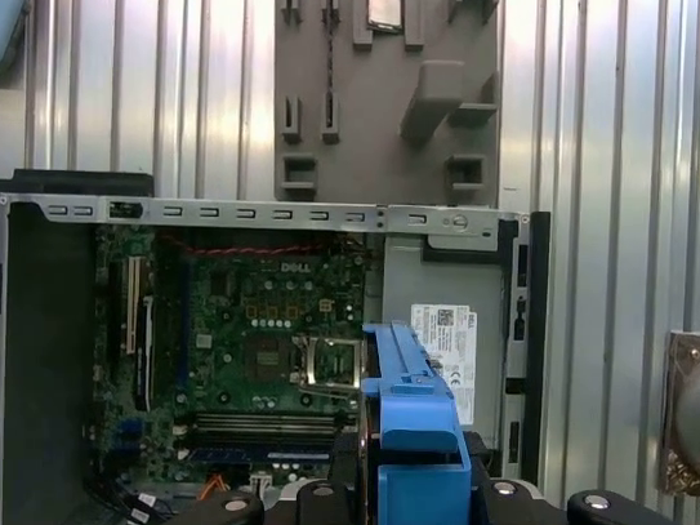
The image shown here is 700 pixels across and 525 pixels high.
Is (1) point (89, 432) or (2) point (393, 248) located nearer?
(2) point (393, 248)

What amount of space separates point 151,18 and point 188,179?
156 millimetres

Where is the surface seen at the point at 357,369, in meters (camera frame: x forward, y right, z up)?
(0.463, 0.007, -0.097)

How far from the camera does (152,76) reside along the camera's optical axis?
48.4 cm

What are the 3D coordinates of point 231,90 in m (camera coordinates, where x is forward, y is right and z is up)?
(0.483, -0.111, 0.161)

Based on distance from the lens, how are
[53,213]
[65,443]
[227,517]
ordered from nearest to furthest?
[227,517] < [53,213] < [65,443]

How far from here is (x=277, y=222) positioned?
31.2cm

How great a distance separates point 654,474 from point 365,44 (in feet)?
1.640

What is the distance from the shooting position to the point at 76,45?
1.595 feet

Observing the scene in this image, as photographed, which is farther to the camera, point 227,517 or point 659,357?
point 659,357

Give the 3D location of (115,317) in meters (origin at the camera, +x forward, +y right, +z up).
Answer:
(0.467, -0.211, -0.050)

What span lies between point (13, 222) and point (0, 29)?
9.26 inches

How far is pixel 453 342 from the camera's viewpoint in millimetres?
327

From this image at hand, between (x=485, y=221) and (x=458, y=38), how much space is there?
0.246 meters

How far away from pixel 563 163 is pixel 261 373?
1.141 ft

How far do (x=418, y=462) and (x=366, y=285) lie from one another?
1.139 ft

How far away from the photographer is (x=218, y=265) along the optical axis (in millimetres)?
470

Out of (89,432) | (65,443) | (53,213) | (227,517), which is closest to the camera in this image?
(227,517)

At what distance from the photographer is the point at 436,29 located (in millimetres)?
472

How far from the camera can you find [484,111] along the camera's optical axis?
17.41 inches

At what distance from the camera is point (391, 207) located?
0.312m

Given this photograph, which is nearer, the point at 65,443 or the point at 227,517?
the point at 227,517

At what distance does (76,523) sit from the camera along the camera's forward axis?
1.438ft
